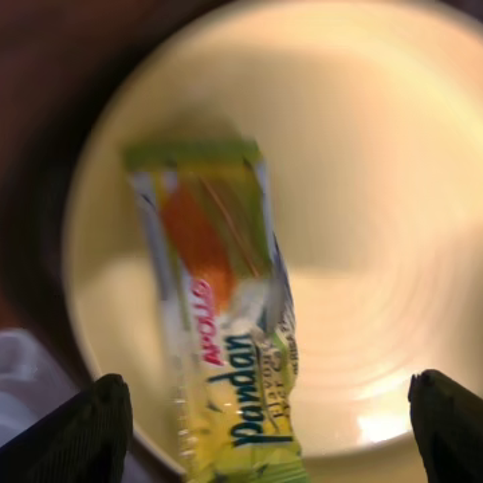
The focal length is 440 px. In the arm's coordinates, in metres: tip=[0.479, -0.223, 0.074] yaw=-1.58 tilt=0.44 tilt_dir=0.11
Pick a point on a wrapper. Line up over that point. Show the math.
Wrapper: pixel (216, 322)
Going straight down, the gripper lands at: (273, 327)
Offset right in the picture ≈ -0.021 m
Offset up in the picture ≈ 0.002 m
Picture right, in the arm's axes = (cos(yaw), sin(yaw)) = (cos(-1.58), sin(-1.58)) = (-0.009, -1.000)
Picture up, in the arm's axes = (-sin(yaw), cos(yaw)) = (1.000, -0.009)
Move = offset right · picture right + offset up · picture up = -0.021 · (-0.009, -1.000) + 0.002 · (1.000, -0.009) = (0.002, 0.021) m
Target = tip + move = (0.479, -0.223) + (0.002, 0.021) = (0.481, -0.202) m
Distance to move = √(0.002² + 0.021²) = 0.021 m
Lined up already (within 0.02 m)? 0.021 ≥ 0.02, so no
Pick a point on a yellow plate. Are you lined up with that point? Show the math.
Yellow plate: pixel (439, 242)
Going straight down, the gripper lands at: (273, 327)
Offset right in the picture ≈ 0.064 m
Offset up in the picture ≈ 0.033 m
Picture right, in the arm's axes = (cos(yaw), sin(yaw)) = (cos(-1.58), sin(-1.58)) = (-0.009, -1.000)
Picture up, in the arm's axes = (-sin(yaw), cos(yaw)) = (1.000, -0.009)
Move = offset right · picture right + offset up · picture up = 0.064 · (-0.009, -1.000) + 0.033 · (1.000, -0.009) = (0.032, -0.064) m
Target = tip + move = (0.479, -0.223) + (0.032, -0.064) = (0.511, -0.287) m
Distance to move = √(0.032² + (-0.064)²) = 0.072 m
Lined up (within 0.02 m)? 0.072 ≥ 0.02, so no
